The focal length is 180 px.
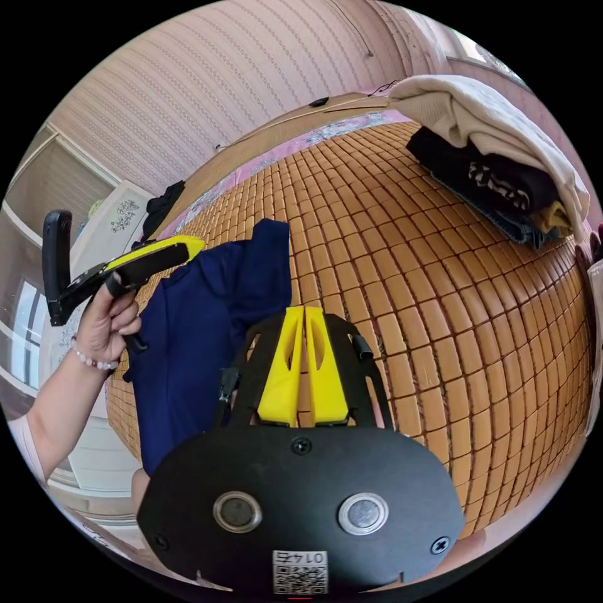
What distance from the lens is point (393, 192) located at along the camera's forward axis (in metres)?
0.207

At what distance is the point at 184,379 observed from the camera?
0.792 ft

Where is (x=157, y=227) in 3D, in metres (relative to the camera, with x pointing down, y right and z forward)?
(-0.511, -0.933, 0.869)

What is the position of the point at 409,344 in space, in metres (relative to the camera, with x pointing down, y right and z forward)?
(0.036, 0.102, 0.142)

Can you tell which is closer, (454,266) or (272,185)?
(454,266)

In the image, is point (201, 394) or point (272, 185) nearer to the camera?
point (201, 394)

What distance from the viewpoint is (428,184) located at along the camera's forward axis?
0.186 m

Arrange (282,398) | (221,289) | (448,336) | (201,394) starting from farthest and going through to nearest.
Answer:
(221,289) > (201,394) > (448,336) > (282,398)

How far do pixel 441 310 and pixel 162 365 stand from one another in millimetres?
456

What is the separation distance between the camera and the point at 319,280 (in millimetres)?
210

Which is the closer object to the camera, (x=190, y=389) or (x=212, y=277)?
(x=190, y=389)

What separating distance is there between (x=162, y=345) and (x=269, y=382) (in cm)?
37.1

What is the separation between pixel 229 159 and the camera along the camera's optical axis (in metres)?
0.686

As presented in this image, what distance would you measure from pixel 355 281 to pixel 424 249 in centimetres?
9.0

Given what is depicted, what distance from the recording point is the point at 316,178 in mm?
291

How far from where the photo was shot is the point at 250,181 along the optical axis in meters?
0.426

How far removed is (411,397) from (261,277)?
22.8cm

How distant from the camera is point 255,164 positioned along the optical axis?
47.7cm

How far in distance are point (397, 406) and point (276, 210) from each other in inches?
13.51

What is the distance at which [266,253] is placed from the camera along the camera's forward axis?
0.254m

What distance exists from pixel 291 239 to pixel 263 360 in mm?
217

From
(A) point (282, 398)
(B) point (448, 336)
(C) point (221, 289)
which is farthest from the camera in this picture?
(C) point (221, 289)

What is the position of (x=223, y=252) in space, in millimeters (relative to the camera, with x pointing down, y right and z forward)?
(-100, -146, 309)
